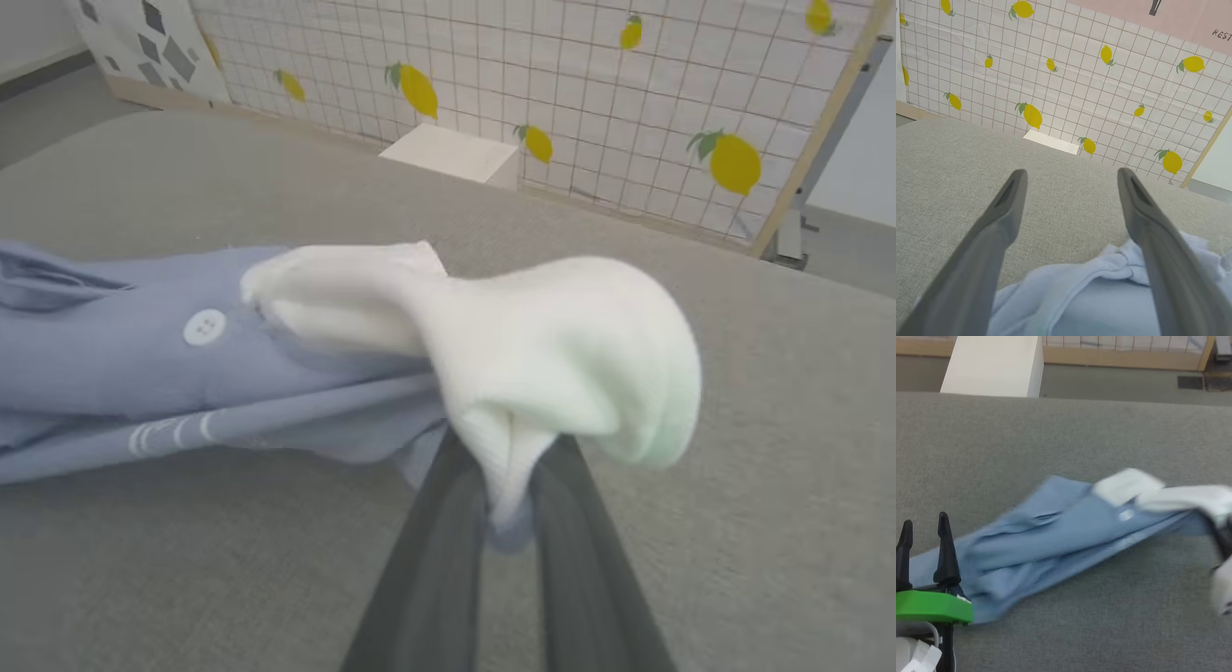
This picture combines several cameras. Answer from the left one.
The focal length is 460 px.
Operator: Find the distance between pixel (646, 72) and the camera. I need it in centimetres. Return JSON.
Robot: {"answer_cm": 66.5}
Operator: Does pixel (65, 515) fall at a range of less than 40 cm from the camera? Return JSON.
Robot: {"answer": true}
Operator: How much distance separates the camera from pixel (50, 167)? I need it in centimetres. Return JSON.
Robot: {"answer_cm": 44.4}
Operator: What's the depth of pixel (431, 179) in this frame? I need it in centimetres. Return JSON.
Robot: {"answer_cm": 38.9}
Operator: Check which of pixel (767, 285) and pixel (669, 531) is farther from the camera. Return JSON.
Robot: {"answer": "pixel (767, 285)"}
Operator: Check whether the distance from the camera to pixel (523, 149) exceeds 30 cm. Return JSON.
Robot: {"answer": true}
Operator: What is the direct line distance between pixel (523, 149) and pixel (646, 72)? I need it in centimetres. Return JSON.
Robot: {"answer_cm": 25.5}
